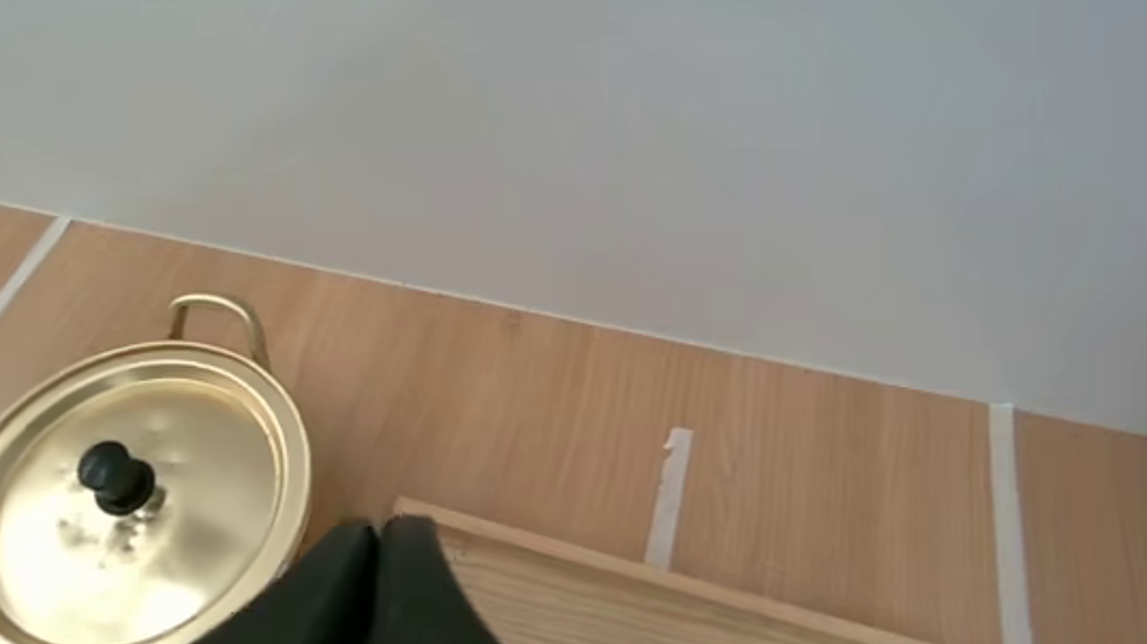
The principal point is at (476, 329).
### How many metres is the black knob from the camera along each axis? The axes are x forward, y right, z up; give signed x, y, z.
(0.354, -0.152, -0.066)

